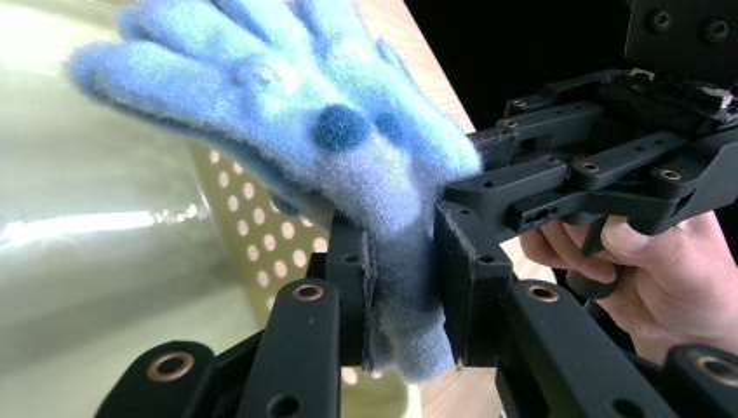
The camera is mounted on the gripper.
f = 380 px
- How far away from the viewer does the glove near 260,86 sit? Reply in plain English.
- Depth: 8.3 cm.
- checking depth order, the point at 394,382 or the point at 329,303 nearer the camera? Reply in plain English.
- The point at 329,303 is closer to the camera.
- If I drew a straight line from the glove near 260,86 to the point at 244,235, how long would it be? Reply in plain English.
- 13.9 cm or so.
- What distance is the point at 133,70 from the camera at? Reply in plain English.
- About 7.8 cm.
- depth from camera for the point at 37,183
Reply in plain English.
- Around 16.8 cm.
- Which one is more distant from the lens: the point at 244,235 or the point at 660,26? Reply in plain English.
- Farther: the point at 244,235
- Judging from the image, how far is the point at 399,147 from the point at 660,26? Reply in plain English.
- That's roughly 13.5 cm.
